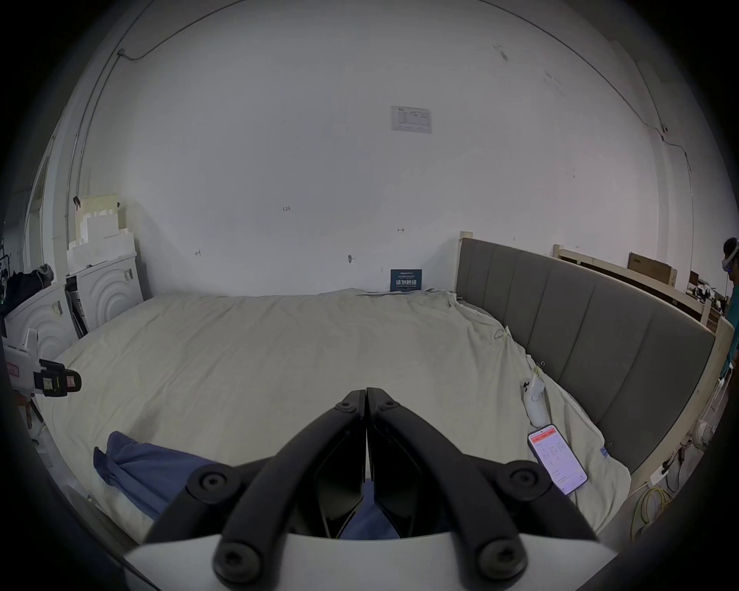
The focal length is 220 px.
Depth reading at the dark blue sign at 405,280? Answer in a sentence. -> From where the picture was taken, the dark blue sign at 405,280 is about 1.206 meters away.
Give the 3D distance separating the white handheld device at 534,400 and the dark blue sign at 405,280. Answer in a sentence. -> The distance separating the white handheld device at 534,400 and the dark blue sign at 405,280 is roughly 0.923 meters.
